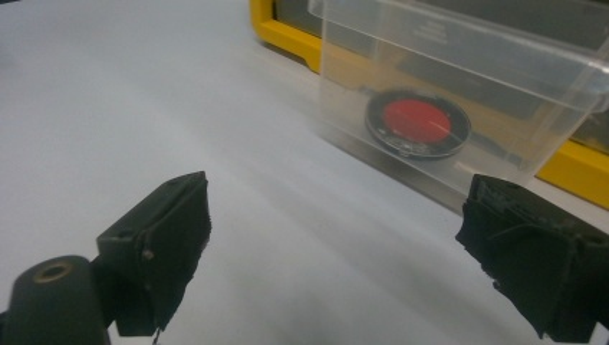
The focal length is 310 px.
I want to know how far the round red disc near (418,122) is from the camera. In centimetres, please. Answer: 15.3 centimetres
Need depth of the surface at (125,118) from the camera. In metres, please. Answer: 0.227 metres
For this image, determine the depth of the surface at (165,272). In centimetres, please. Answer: 6.2 centimetres
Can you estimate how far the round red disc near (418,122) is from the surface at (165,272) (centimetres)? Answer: 13.1 centimetres
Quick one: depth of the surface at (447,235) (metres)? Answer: 0.170 metres
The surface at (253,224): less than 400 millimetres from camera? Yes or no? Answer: yes
